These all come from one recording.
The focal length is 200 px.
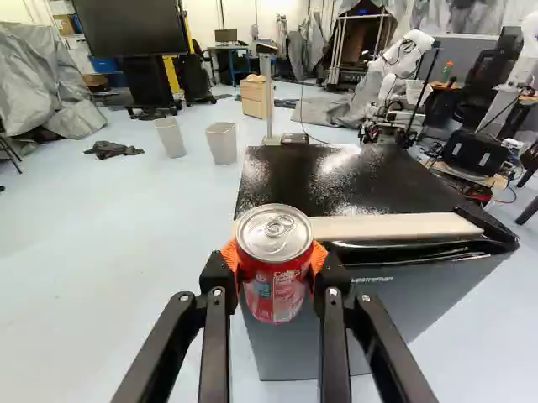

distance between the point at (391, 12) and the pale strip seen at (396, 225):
5.29 m
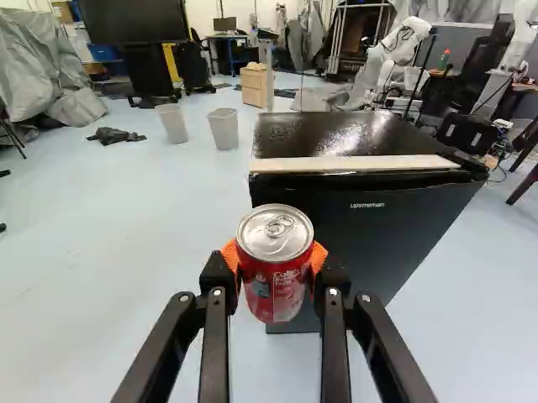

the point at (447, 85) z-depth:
2.24 m
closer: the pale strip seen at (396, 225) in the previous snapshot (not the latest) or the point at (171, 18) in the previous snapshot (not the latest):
the pale strip seen at (396, 225) in the previous snapshot (not the latest)
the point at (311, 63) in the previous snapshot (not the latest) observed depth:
6.68 m
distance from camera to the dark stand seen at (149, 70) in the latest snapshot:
3.46 m
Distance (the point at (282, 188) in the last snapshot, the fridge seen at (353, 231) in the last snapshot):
0.20 m
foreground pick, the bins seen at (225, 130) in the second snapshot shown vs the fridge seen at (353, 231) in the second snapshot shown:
the fridge
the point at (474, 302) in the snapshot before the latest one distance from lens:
1.03 m
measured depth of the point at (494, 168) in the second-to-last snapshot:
1.21 m
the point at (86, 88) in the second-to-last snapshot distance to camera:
3.11 m
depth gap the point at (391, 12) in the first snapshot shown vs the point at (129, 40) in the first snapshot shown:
0.69 m
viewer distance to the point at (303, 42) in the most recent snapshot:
6.53 m
